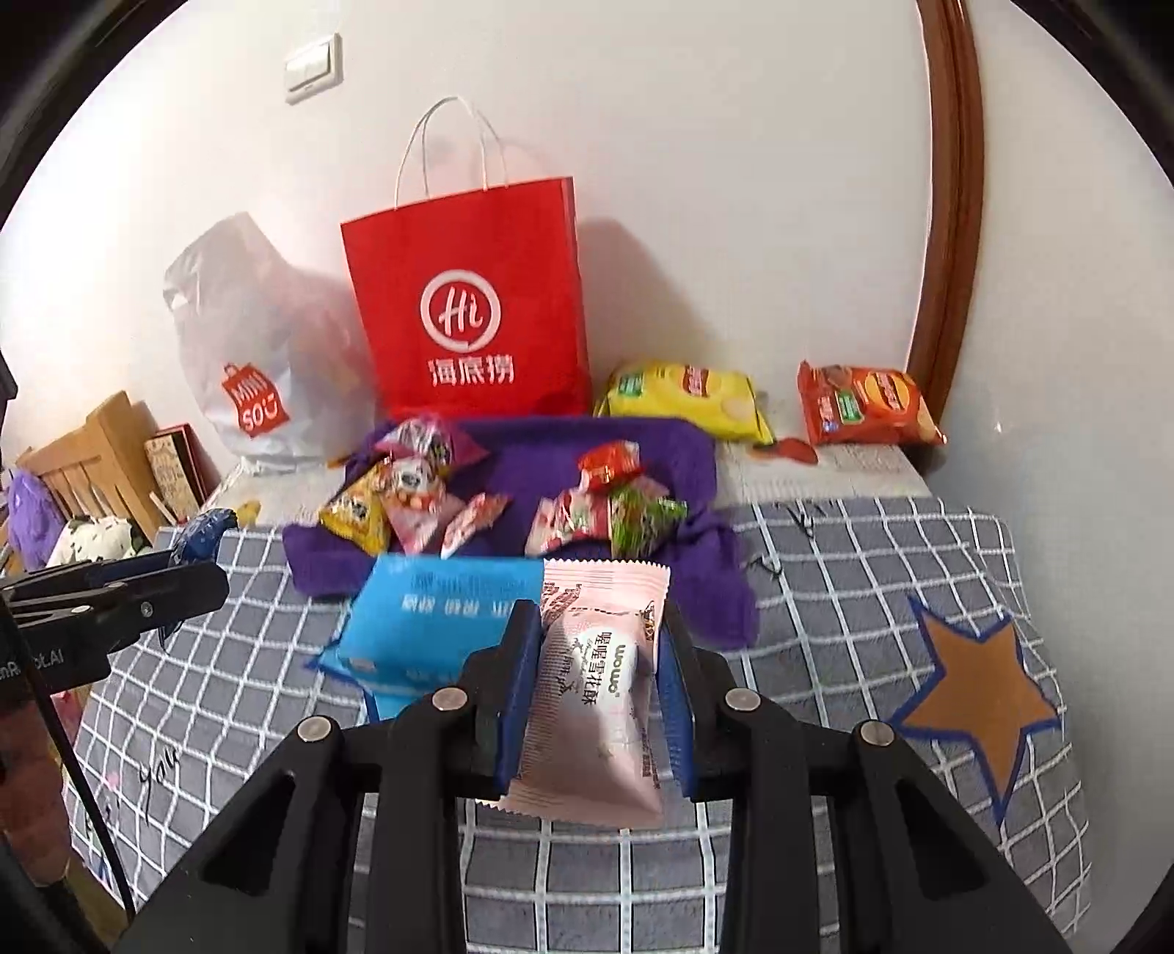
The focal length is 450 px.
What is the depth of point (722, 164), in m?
0.390
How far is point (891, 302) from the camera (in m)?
0.469
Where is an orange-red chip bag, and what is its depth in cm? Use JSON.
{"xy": [850, 405], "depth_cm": 45.7}
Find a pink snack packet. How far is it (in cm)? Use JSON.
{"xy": [588, 770], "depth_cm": 9.4}
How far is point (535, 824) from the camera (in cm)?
19.9
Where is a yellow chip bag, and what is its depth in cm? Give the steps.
Position in the image: (711, 398)
Opposite edges: (608, 383), (759, 411)
Size in the image = sqrt((759 - 608)**2 + (411 - 383)**2) = 154 px
Real size ~ 16.8 cm
Depth = focal length * real size / size in the image = 450 * 16.8 / 154 = 49.1 cm
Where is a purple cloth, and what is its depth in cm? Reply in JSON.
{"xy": [532, 452], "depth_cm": 45.9}
